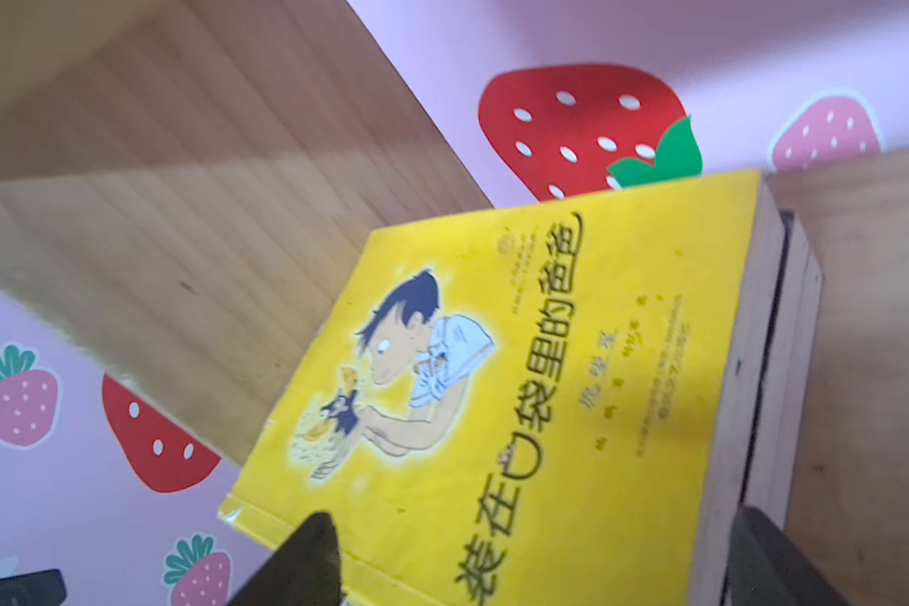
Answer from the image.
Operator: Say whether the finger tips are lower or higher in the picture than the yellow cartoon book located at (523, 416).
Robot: Lower
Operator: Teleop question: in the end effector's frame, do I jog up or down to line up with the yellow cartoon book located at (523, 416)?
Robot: down
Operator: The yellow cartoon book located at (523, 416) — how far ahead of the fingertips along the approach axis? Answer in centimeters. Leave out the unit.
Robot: 6.3
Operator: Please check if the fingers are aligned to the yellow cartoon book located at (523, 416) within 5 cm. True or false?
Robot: True
